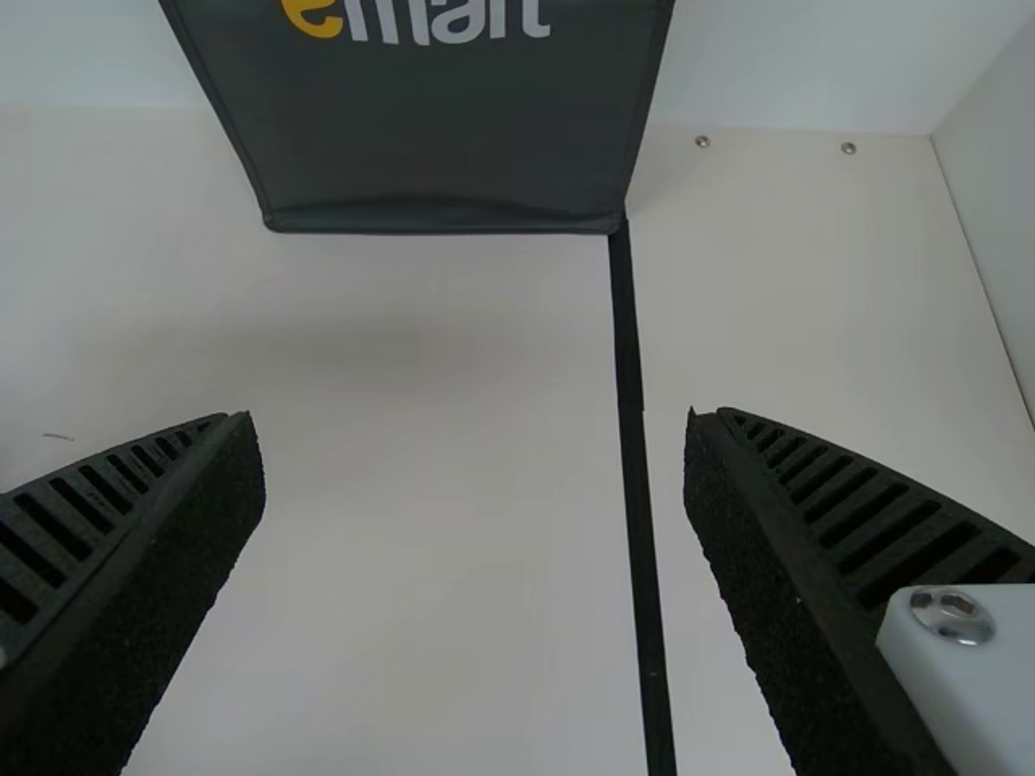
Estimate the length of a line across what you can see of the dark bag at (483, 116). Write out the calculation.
Actual size ≈ 28.8 cm
Edges: (219, 116), (646, 116)
Size in the image = 646 - 219 = 427 px
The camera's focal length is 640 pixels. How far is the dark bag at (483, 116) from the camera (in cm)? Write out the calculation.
Distance = focal length * actual size / size in the image = 640 * 28.8 / 427 = 43.2 cm
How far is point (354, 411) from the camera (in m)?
0.459
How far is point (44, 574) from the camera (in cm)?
7.5
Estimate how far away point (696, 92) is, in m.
0.563
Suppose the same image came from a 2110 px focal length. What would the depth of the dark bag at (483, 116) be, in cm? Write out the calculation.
Distance = focal length * actual size / size in the image = 2110 * 28.8 / 427 = 142.3 cm
